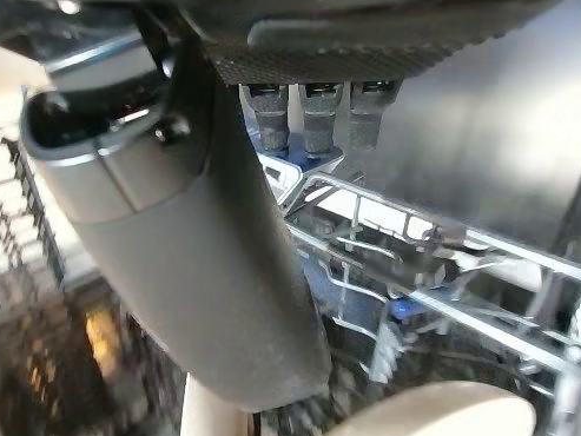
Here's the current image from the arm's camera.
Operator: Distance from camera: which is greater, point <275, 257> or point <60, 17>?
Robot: Probably point <275, 257>.
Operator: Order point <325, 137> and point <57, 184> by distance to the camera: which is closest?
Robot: Point <57, 184> is the nearer one.
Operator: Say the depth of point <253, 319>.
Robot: Point <253, 319> sits about 7 cm away.
